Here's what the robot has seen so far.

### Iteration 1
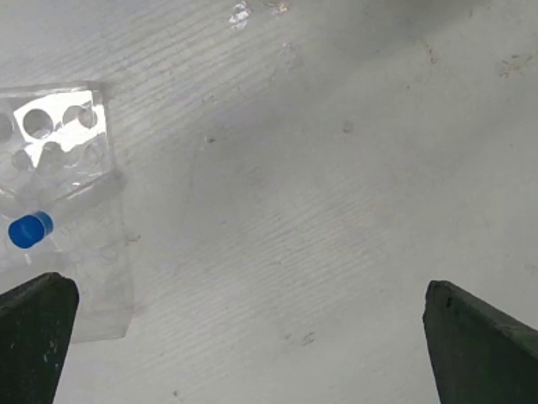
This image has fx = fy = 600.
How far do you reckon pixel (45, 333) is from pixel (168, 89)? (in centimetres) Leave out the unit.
21.7
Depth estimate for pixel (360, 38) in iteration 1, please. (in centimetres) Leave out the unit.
33.4
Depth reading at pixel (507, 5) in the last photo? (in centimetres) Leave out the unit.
33.8

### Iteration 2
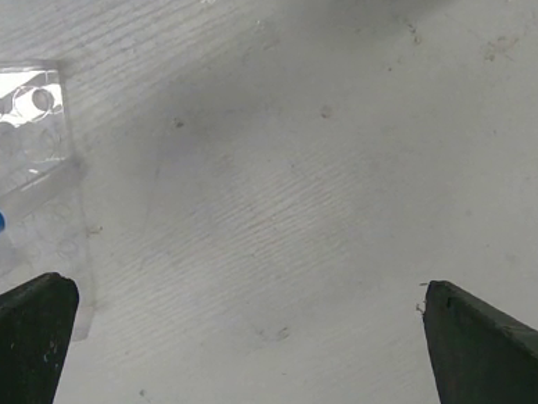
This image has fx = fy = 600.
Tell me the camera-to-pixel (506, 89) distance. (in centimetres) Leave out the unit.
33.2
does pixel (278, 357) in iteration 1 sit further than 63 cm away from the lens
no
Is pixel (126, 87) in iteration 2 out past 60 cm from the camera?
no
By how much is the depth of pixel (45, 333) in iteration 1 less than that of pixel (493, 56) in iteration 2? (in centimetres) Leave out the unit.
19.6
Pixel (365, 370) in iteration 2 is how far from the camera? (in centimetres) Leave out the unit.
35.6
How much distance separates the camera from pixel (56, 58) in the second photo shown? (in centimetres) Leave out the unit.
29.3
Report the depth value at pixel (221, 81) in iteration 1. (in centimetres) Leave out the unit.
33.0
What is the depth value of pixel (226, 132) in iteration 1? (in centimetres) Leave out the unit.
33.5
